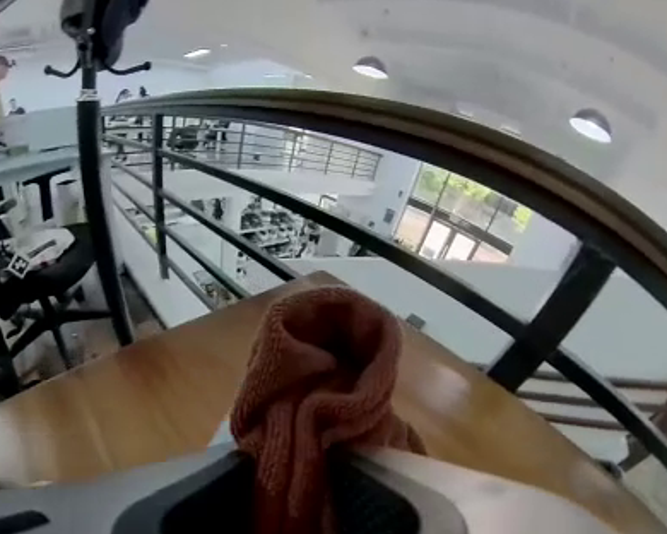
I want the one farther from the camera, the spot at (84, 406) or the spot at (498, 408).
The farther one is the spot at (498, 408).
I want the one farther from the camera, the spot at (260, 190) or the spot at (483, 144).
The farther one is the spot at (260, 190).
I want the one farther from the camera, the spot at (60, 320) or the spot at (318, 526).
The farther one is the spot at (60, 320).
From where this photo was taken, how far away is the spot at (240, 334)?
26.0cm, roughly.
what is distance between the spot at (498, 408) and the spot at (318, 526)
The distance is about 31.5cm.
